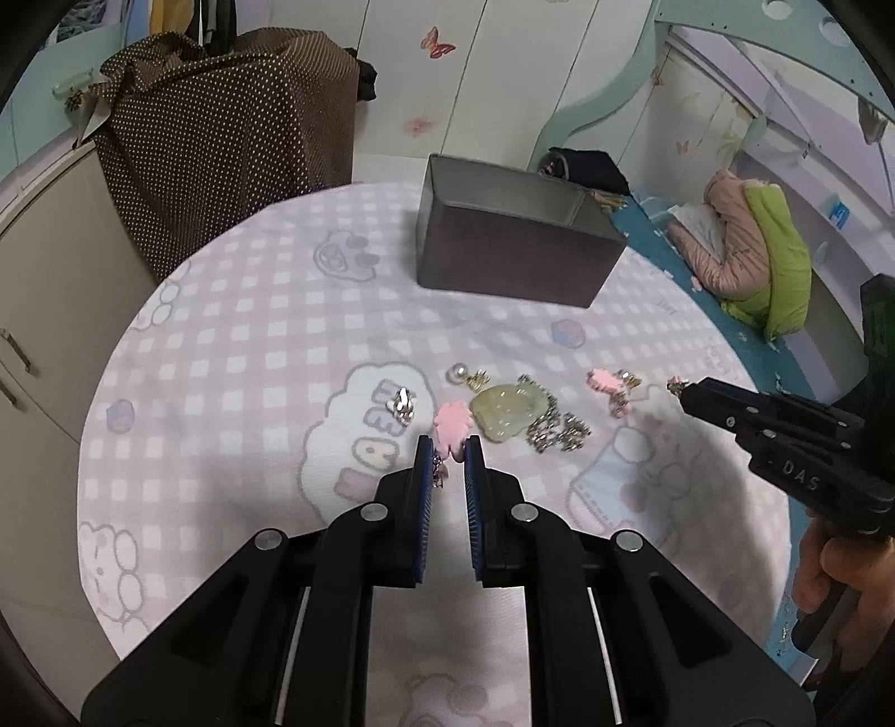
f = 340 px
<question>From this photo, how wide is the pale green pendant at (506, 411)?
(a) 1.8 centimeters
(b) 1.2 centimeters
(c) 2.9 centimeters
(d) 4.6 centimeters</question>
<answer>c</answer>
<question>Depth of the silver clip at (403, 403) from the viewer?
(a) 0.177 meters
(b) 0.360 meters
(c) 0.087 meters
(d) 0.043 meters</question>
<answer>a</answer>
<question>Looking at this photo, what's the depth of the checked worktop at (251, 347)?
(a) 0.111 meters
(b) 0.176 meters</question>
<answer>b</answer>
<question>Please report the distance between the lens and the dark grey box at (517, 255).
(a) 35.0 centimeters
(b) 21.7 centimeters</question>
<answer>b</answer>
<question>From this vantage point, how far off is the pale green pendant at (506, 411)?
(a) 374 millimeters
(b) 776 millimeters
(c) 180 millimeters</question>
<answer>c</answer>
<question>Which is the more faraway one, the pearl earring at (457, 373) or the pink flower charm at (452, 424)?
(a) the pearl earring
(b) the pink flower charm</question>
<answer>a</answer>
